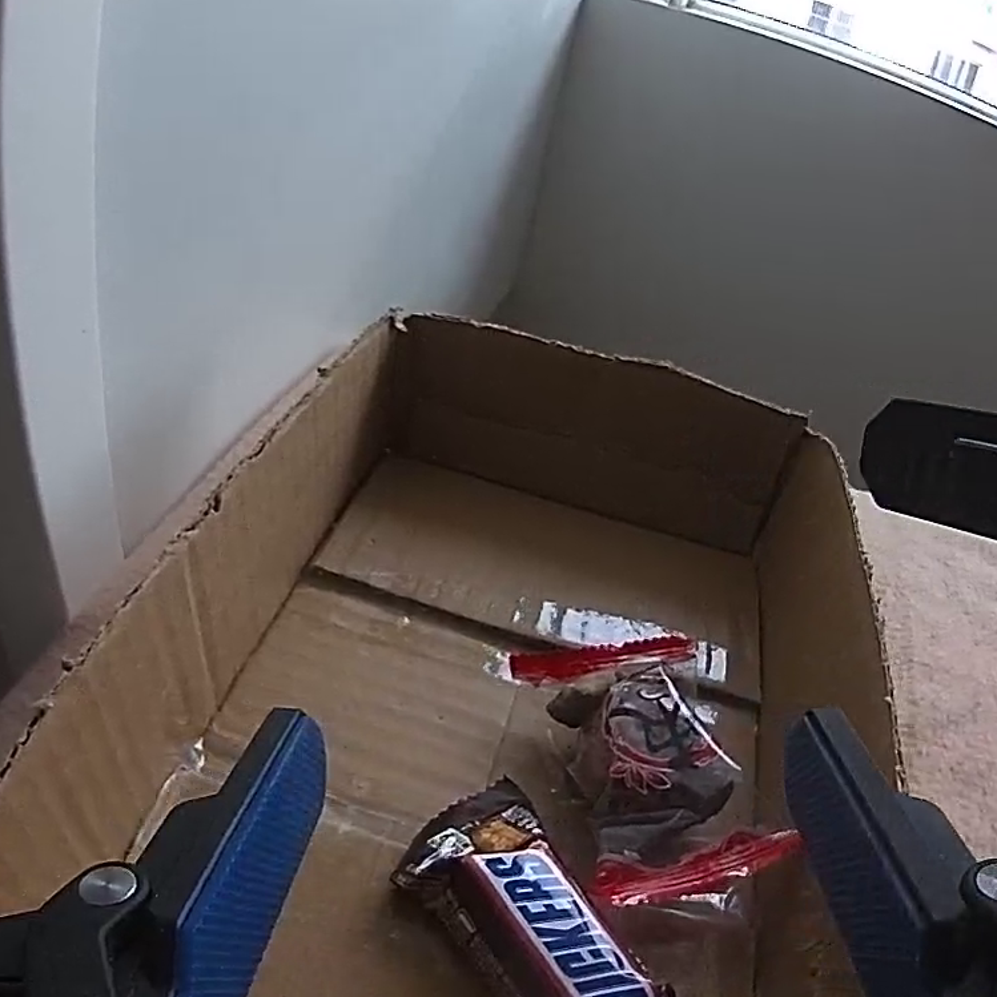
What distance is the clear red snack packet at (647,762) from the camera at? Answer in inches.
Roughly 7.6 in from the viewpoint.
